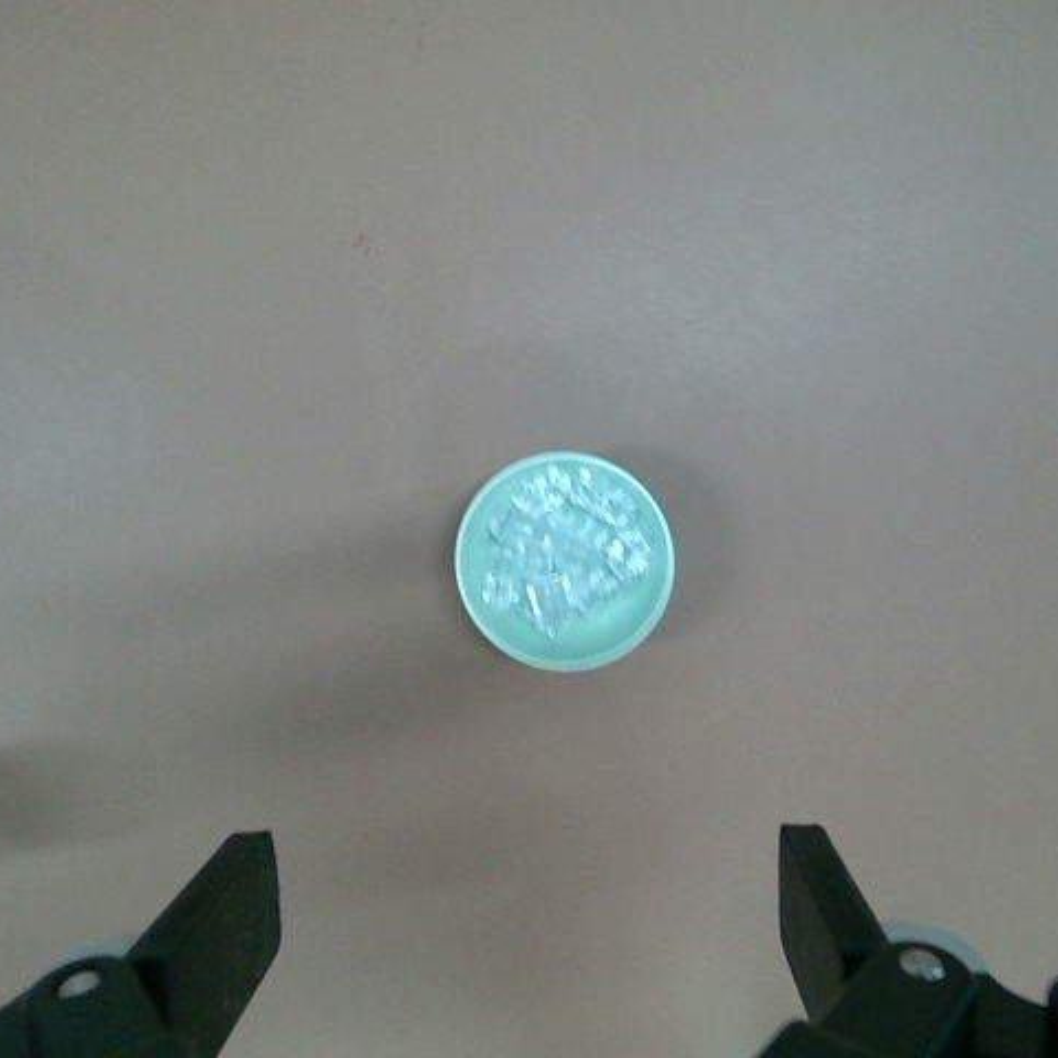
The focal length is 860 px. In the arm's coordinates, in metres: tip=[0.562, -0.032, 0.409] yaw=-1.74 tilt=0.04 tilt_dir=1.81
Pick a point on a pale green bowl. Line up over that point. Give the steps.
Pale green bowl: pixel (607, 633)
Going straight down, the gripper lands at: (586, 545)
Offset right in the picture ≈ 0.013 m
Offset up in the picture ≈ -0.055 m
Picture right, in the arm's axes = (cos(yaw), sin(yaw)) = (cos(-1.74), sin(-1.74)) = (-0.168, -0.986)
Picture up, in the arm's axes = (-sin(yaw), cos(yaw)) = (0.986, -0.168)
Move = offset right * picture right + offset up * picture up = 0.013 * (-0.168, -0.986) + (-0.055) * (0.986, -0.168) = (-0.056, -0.004) m
Goal = tip + move = (0.562, -0.032) + (-0.056, -0.004) = (0.506, -0.036) m
Distance to move = sqrt((-0.056)^2 + (-0.004)^2) = 0.056 m
Already lined up (within 0.02 m)? 0.056 >= 0.02, so no
